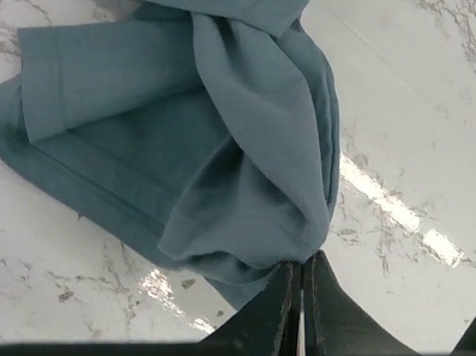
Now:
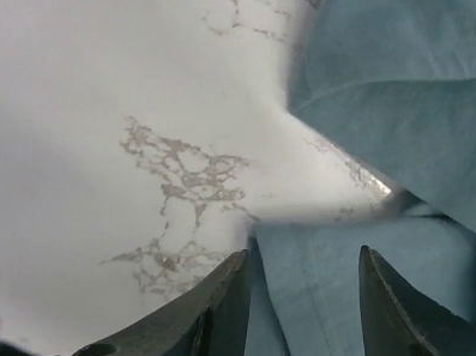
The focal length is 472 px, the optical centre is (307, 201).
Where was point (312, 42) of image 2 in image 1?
out of view
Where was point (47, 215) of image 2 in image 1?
out of view
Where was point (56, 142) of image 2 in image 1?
out of view
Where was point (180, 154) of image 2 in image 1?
out of view
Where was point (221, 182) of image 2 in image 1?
out of view
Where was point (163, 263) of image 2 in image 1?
out of view
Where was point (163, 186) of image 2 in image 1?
out of view
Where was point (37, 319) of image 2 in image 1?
out of view
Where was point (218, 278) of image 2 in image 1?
on the gripper
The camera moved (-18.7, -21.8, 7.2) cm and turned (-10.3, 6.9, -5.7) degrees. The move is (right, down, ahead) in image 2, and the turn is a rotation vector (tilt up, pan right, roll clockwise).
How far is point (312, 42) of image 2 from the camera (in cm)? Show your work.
Match in image 1: out of view, so can't triangulate
Depth by eye: about 17.6 cm
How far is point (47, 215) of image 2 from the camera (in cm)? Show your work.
Match in image 1: out of view, so can't triangulate
Depth by eye: about 17.1 cm
